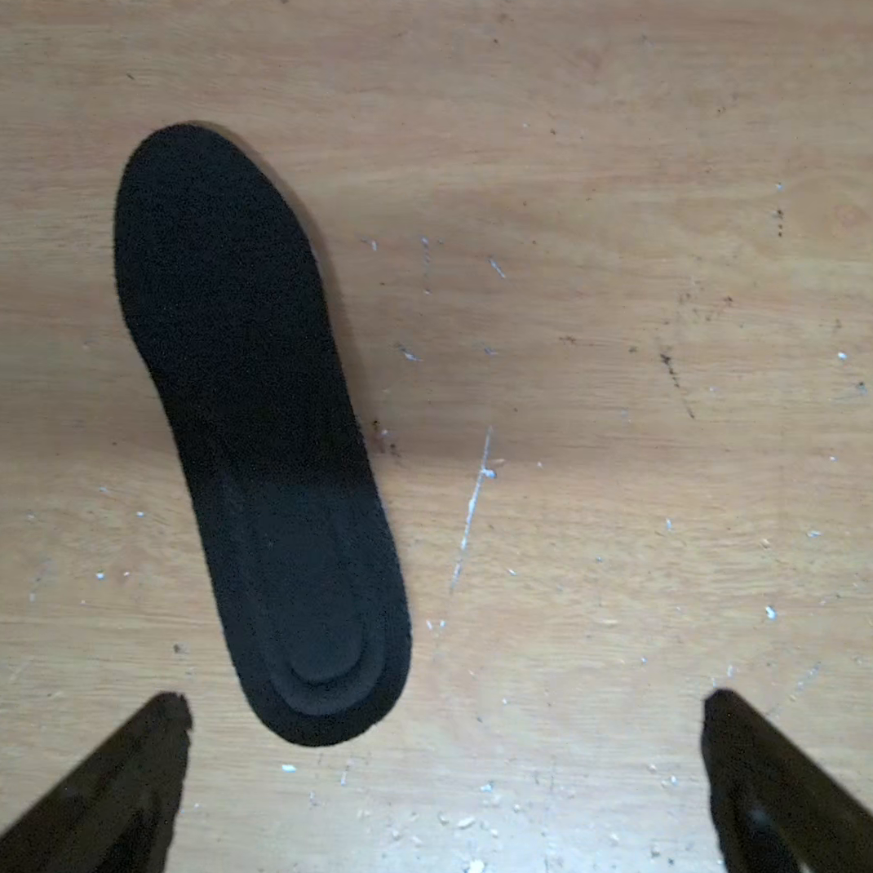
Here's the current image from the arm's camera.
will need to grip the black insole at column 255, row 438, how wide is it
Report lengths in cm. 7.0 centimeters wide.
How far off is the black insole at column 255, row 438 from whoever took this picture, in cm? Maybe 21.2 centimeters.
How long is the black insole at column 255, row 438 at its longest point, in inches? It's about 9.5 inches long.
